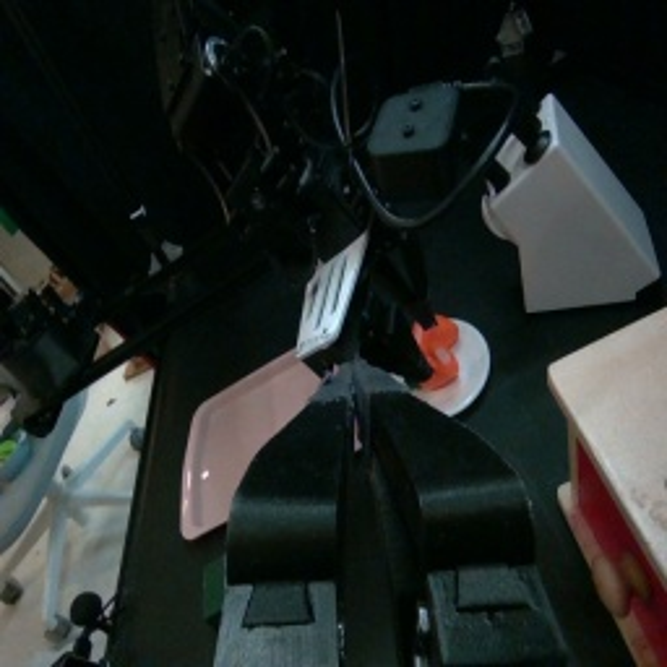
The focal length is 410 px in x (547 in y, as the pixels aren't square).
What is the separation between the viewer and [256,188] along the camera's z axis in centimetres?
26.8

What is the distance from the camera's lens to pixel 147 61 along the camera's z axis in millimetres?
663

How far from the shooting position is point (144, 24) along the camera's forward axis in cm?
64.3

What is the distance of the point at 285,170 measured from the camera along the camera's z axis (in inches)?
10.52

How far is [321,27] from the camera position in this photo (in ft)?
2.31

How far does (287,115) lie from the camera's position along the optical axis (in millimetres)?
265

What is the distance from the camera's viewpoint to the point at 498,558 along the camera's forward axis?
71 mm

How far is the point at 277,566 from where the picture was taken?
7.0cm

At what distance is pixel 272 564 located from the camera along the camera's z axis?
70 mm
